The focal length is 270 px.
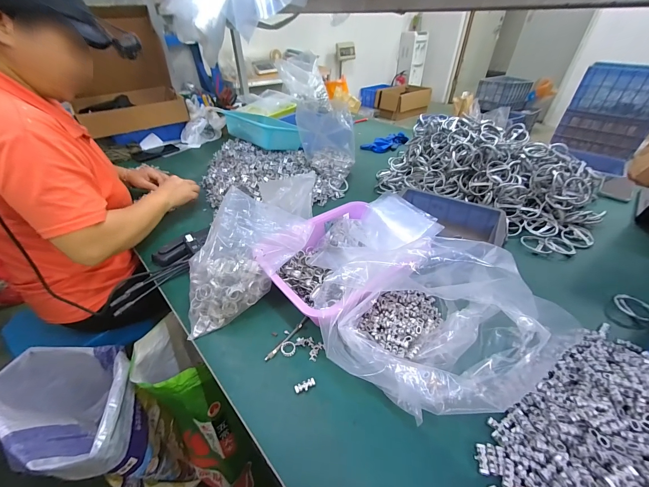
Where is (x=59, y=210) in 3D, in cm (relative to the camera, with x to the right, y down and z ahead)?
(-47.9, -5.9, 49.5)

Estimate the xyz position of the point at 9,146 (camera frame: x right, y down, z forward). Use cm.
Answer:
(-51.0, -15.7, 44.3)

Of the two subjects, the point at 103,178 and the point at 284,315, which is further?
the point at 103,178

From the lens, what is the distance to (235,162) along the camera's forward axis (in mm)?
804

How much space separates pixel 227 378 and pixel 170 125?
3.611 ft

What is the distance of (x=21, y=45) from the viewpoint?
48.2 cm

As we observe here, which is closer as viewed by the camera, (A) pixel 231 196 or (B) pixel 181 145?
(A) pixel 231 196

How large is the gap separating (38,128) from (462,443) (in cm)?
80.9

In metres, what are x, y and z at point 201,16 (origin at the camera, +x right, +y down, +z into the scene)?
(-0.301, -0.559, 0.673)

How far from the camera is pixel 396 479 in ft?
1.101

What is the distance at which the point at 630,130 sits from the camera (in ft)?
5.568

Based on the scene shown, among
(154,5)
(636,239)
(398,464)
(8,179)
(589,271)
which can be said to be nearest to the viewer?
(398,464)

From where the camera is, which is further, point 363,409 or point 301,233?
point 301,233

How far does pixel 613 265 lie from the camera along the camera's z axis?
58.8cm

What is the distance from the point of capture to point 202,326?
47.1 centimetres

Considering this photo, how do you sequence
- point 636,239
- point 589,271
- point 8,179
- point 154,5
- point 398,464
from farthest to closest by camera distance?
1. point 154,5
2. point 636,239
3. point 589,271
4. point 8,179
5. point 398,464

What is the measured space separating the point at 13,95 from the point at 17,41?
92 millimetres

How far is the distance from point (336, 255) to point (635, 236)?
732 millimetres

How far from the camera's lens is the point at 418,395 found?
0.351 metres

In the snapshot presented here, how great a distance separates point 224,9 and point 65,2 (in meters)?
0.312

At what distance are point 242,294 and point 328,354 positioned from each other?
0.188 meters

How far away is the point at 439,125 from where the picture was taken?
33.86 inches

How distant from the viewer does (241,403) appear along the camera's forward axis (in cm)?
38.3
